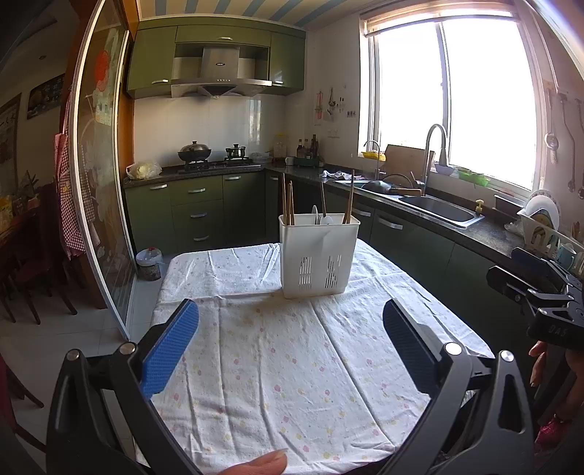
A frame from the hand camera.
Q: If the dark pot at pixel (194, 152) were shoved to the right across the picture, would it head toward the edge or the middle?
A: the middle
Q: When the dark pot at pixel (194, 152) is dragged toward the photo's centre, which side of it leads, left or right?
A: right
